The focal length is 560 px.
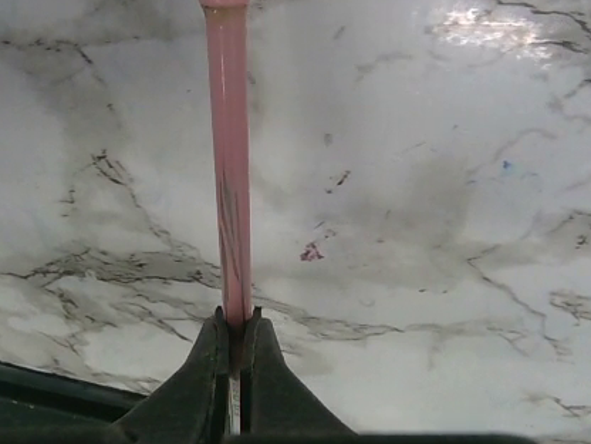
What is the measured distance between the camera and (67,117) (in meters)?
0.159

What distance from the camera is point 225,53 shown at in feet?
0.333

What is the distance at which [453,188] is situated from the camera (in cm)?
16.3

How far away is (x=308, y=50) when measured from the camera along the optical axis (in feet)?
0.464

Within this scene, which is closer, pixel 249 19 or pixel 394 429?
pixel 249 19

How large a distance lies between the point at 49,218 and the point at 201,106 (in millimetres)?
72

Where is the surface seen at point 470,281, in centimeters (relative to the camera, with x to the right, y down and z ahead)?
(5.7, 1.9, 18.5)

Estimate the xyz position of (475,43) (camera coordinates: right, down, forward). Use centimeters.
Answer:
(4.2, -4.2, 13.7)

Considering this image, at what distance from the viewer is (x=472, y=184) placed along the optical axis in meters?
0.162

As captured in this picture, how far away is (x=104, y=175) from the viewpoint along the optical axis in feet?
0.563

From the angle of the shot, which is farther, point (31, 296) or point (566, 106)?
point (31, 296)

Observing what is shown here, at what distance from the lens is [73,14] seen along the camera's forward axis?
0.462 feet

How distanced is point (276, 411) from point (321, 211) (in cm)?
9.5

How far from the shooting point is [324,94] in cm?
14.9

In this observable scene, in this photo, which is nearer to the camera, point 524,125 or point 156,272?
point 524,125

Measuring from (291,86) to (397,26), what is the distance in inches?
1.17

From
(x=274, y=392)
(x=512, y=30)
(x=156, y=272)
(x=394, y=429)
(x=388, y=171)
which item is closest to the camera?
(x=274, y=392)

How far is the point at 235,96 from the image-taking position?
0.348ft

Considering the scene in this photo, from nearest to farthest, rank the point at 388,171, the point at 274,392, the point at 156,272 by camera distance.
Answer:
the point at 274,392 < the point at 388,171 < the point at 156,272

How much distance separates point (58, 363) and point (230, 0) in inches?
7.81

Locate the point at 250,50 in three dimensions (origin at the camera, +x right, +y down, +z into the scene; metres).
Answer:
(-0.011, -0.043, 0.143)

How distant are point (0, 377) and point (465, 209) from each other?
224 mm
